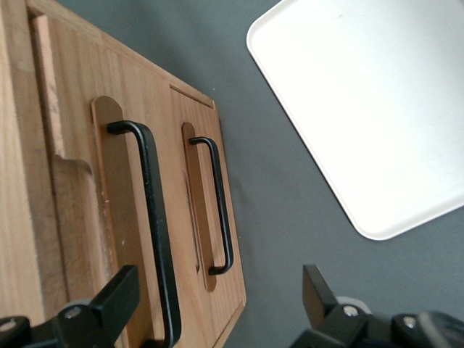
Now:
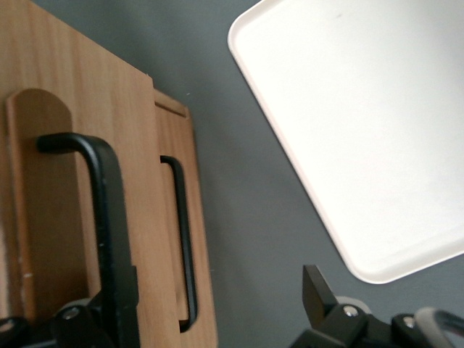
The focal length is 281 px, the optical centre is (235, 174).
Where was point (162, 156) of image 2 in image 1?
[200, 138]
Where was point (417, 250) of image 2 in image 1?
[413, 210]
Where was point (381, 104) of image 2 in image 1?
[379, 89]
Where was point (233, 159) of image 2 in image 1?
[254, 141]
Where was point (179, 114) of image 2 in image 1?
[208, 105]
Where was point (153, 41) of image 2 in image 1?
[182, 45]
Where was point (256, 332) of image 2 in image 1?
[278, 286]
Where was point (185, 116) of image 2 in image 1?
[213, 107]
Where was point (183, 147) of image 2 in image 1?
[213, 133]
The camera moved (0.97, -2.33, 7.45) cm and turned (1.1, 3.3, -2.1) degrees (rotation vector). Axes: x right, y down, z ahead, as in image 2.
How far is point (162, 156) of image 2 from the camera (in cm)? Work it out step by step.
Same point in image 1: (200, 138)
Lens distortion: small
Without the rotation = (200, 138) rotated by (-1.1, -3.3, 2.1) degrees = (185, 142)
Shift in x = 185 − 162 = 23 px
Pixels from centre = 185 − 235 = -50 px
Depth = (focal length × move right − pixels from centre × move ahead) / shift = (281 × 0.97 − (-50) × 7.45) / 23 = (272.57 − (-372.5)) / 23 = 645.07 / 23 = 28.0 cm
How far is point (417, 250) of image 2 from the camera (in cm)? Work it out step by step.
Same point in image 1: (413, 210)
Lens distortion: small
Without the rotation = (413, 210) rotated by (-1.1, -3.3, 2.1) degrees = (390, 220)
Shift in y = 220 − 250 = -30 px
Pixels from centre = 220 − 174 = 46 px
Depth = (focal length × move down − pixels from centre × move ahead) / shift = (281 × (-2.33) − 46 × 7.45) / (-30) = (-654.73 − 342.7) / (-30) = -997.43 / (-30) = 33.2 cm
